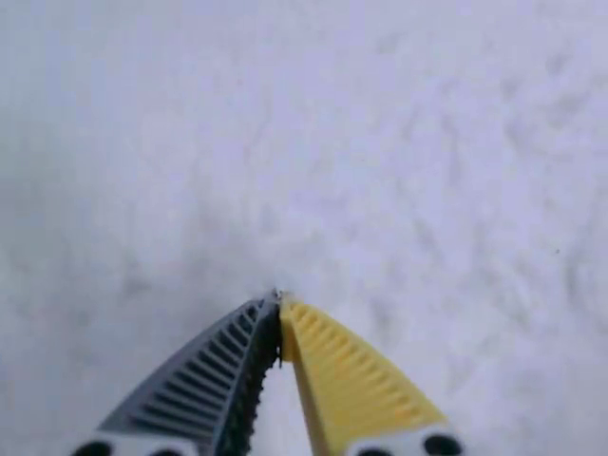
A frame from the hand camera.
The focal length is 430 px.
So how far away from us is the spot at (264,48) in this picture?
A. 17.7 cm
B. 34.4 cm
A
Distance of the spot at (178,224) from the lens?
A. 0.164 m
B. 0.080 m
A
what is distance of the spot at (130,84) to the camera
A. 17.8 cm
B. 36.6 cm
A
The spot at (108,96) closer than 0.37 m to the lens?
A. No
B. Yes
B
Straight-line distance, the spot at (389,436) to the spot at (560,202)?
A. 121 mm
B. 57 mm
A
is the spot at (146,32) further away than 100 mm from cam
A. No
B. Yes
B
